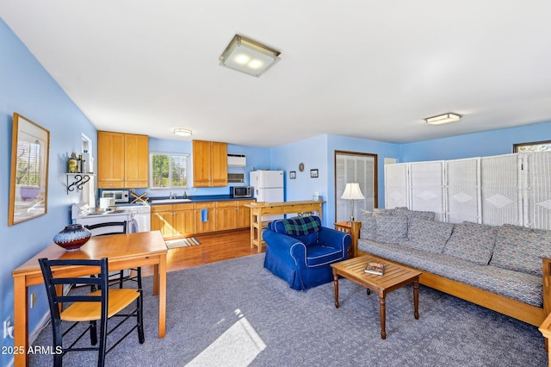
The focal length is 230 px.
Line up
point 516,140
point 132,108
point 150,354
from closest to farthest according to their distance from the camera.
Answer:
1. point 150,354
2. point 132,108
3. point 516,140

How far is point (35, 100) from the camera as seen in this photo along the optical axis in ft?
6.74

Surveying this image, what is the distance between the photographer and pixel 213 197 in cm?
640

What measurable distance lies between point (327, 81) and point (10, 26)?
2.61m

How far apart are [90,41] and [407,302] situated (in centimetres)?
395

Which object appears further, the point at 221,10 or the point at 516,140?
the point at 516,140

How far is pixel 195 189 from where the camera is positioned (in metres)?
6.30

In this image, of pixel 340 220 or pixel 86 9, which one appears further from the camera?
pixel 340 220

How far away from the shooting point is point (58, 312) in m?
1.54

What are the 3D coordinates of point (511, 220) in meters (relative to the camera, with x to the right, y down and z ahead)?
(3.51, 0.56, 3.34)

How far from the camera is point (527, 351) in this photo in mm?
1850

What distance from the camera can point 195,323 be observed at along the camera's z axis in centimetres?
224

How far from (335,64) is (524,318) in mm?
2902

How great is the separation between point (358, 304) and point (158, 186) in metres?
5.34

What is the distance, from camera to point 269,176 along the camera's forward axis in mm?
6246

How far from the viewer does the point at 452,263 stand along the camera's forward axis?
8.59ft

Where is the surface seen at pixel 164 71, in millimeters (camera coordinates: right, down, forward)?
(-1112, -1112, 2248)

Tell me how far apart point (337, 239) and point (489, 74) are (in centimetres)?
254

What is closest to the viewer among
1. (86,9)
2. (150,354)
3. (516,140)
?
(86,9)

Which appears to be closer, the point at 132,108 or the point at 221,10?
the point at 221,10

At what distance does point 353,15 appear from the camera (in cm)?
149

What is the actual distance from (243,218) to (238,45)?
511cm

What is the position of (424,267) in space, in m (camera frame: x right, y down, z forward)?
(1.83, 1.03, 2.76)
